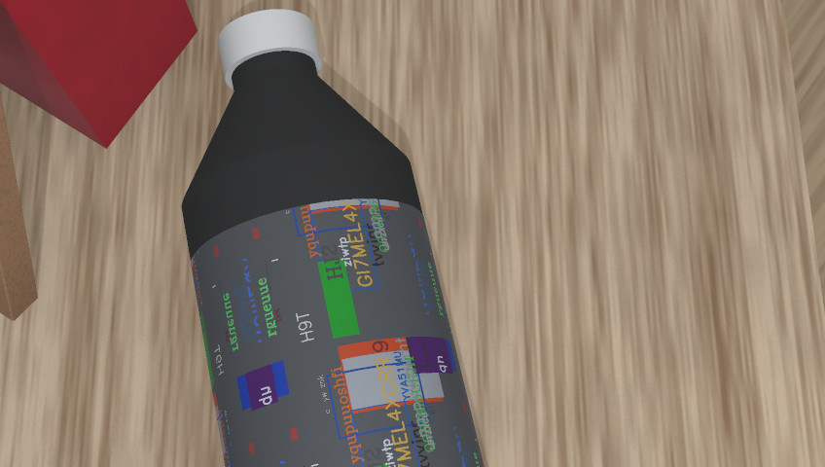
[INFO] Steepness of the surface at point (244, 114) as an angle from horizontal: 39°
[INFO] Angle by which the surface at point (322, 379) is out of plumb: 88°
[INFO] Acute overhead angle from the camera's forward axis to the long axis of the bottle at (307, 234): 12°
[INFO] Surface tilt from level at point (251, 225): 22°
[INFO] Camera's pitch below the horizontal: 72°
